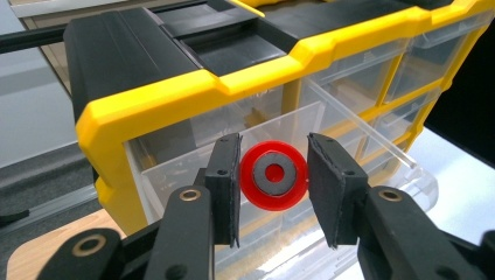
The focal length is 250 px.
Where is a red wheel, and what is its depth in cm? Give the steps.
Pixel: (273, 166)
Edges: (273, 140), (273, 210)
Size in pixels = 210 - 140 = 70 px
True size ≈ 2.5 cm
Depth = focal length * true size / size in pixels = 250 * 2.5 / 70 = 8.9 cm
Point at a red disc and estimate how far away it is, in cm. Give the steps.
Pixel: (270, 202)
Edges: (273, 140), (273, 210)
Size in pixels = 210 - 140 = 70 px
True size ≈ 2.5 cm
Depth = focal length * true size / size in pixels = 250 * 2.5 / 70 = 8.9 cm
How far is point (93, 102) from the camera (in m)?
0.120
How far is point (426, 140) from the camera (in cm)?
53.2
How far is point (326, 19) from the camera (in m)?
0.193
